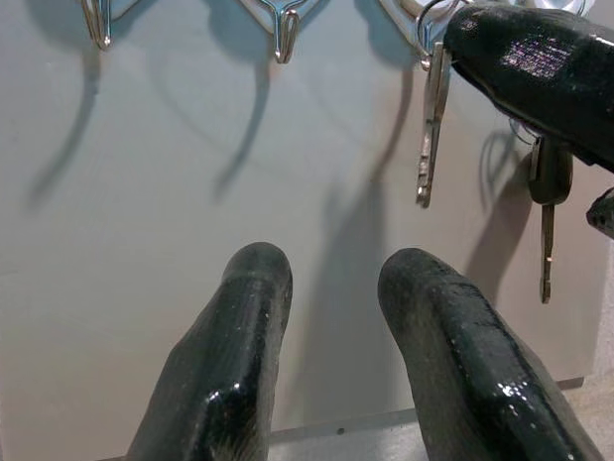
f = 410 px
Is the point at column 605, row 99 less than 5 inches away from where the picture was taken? Yes
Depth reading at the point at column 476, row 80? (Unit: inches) It's roughly 4.5 inches from the lens.
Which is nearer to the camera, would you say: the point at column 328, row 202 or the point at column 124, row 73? It looks like the point at column 124, row 73 is nearer.
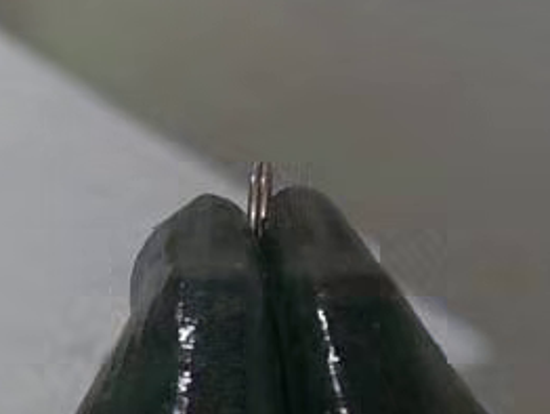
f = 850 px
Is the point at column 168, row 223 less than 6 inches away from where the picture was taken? Yes
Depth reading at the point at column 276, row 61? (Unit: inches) It's roughly 30.4 inches from the lens.
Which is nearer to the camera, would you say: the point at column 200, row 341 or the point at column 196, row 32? It looks like the point at column 200, row 341 is nearer.
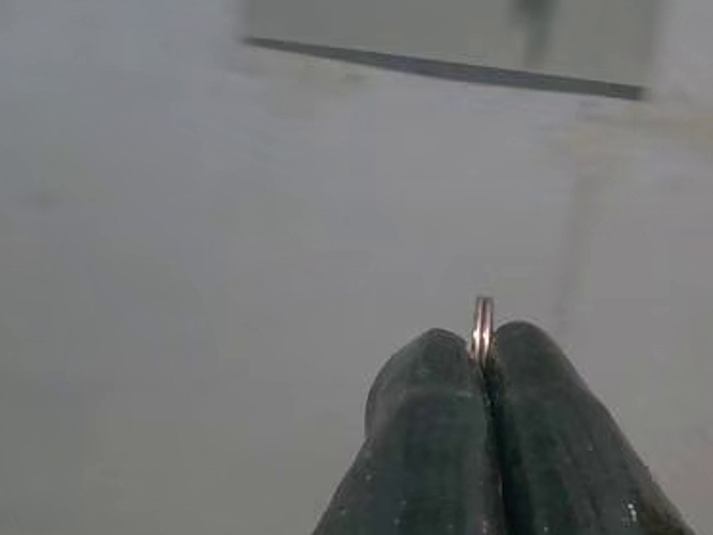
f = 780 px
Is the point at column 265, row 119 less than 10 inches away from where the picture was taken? No
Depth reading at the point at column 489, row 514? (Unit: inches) It's roughly 2.4 inches from the lens.
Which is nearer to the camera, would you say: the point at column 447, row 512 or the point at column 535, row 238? It looks like the point at column 447, row 512 is nearer.
